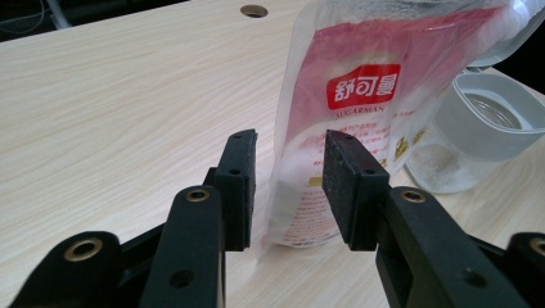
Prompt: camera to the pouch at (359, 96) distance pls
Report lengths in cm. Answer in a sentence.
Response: The depth is 11.2 centimeters.

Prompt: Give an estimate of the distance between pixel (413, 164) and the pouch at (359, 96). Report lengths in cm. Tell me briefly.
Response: ~22.5 centimeters

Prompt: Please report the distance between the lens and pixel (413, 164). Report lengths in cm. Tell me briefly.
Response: Looks like 30.1 centimeters.

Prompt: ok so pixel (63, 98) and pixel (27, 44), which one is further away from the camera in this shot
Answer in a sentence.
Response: Pixel (27, 44) is further away.

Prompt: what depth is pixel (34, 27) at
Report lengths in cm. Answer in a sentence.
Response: I'd estimate 134.6 centimeters.

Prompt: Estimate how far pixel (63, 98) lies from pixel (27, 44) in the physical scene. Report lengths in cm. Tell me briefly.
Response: Around 12.8 centimeters.

